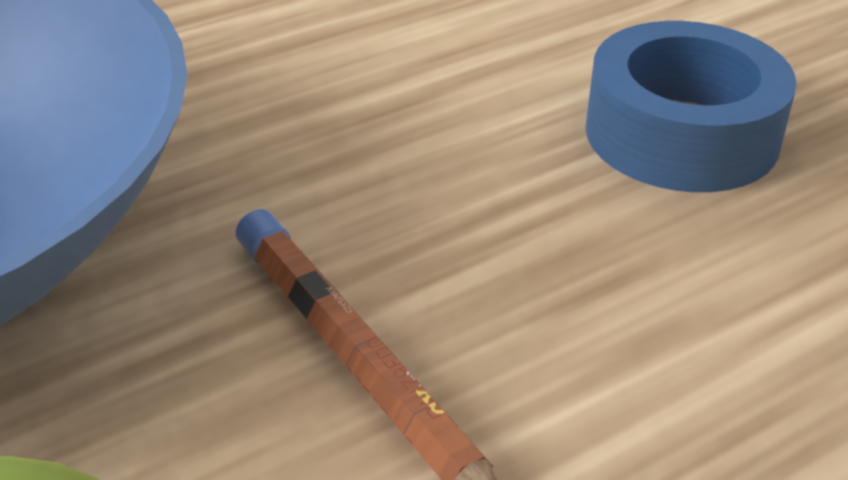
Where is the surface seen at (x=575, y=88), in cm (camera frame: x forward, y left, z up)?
(31.6, -4.0, 4.0)

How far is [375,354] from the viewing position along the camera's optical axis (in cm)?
22.5

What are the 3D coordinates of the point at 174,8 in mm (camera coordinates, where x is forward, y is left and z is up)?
(346, 73, 67)

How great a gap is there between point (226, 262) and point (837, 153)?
15.2 centimetres

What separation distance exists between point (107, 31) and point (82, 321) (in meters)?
0.071

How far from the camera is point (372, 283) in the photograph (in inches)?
10.01

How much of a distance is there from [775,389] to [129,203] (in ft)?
0.423

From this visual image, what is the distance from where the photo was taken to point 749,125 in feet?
0.890

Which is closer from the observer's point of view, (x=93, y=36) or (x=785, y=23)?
(x=93, y=36)

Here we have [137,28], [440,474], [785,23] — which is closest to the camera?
[440,474]

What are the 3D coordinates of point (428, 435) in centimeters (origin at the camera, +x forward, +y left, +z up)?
(21.1, -0.1, -3.5)

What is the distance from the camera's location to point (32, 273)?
20.1cm

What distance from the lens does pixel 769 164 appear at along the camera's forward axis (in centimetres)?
28.6

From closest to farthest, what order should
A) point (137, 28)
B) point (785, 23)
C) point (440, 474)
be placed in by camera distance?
1. point (440, 474)
2. point (137, 28)
3. point (785, 23)

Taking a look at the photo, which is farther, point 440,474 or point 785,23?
point 785,23

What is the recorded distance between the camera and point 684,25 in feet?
1.000

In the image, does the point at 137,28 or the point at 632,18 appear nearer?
the point at 137,28

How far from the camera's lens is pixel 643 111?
273 millimetres

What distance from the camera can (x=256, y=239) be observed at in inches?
9.93

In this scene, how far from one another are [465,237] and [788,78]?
0.292 ft

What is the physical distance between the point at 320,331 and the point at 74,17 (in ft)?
0.342

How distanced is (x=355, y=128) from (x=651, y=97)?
0.242 feet

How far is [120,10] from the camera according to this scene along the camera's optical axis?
270 mm
